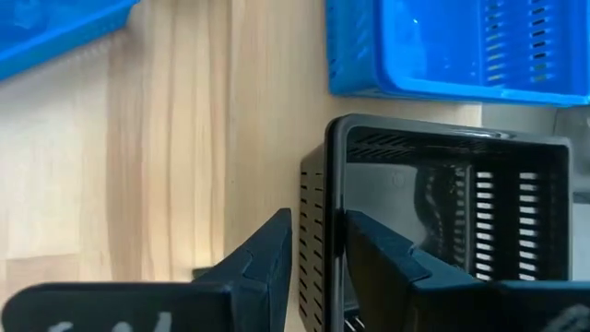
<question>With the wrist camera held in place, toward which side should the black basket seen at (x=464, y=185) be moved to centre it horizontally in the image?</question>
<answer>Left.</answer>
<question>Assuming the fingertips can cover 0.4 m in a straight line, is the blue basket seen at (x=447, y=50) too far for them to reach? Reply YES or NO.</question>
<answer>NO.</answer>
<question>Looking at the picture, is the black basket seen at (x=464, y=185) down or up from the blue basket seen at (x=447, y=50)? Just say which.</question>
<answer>Down.</answer>
